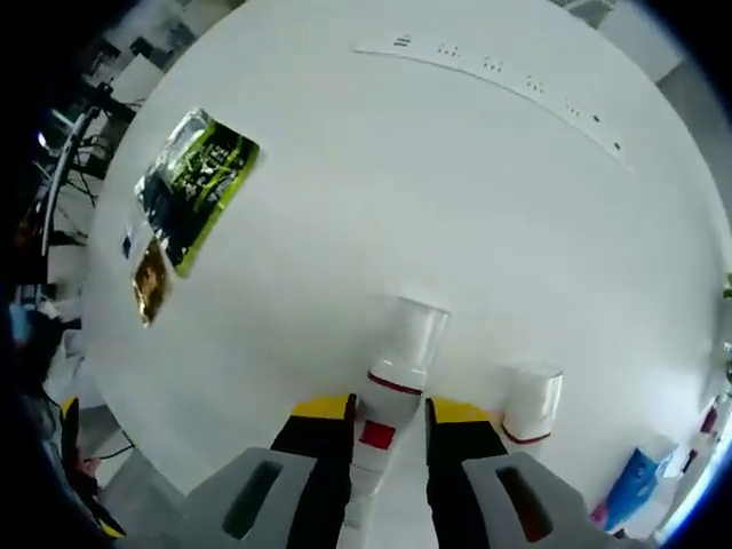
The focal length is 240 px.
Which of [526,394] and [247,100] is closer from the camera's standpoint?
[526,394]

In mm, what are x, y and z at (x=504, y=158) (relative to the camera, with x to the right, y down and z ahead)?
(83, -85, 131)

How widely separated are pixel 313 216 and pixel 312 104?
0.096 meters

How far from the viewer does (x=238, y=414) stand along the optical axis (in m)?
0.140

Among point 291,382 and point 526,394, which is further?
point 291,382

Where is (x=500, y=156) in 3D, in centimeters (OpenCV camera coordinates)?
(8.0, -8.6, 13.1)

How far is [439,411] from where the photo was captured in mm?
88

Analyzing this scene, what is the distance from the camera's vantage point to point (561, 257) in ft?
0.419

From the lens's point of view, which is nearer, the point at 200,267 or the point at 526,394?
the point at 526,394

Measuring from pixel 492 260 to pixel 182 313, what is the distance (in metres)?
0.228

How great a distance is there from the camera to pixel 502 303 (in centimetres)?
13.0

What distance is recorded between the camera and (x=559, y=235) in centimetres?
12.8

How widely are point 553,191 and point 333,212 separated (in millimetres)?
150

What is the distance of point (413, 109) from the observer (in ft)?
0.445

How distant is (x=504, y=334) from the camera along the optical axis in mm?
130

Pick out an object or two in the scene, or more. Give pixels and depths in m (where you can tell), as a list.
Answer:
- thin clear strip (493, 63)
- white table (379, 195): 0.136 m
- red band (530, 438)

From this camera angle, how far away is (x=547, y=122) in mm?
129

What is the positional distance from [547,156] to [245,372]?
0.874ft
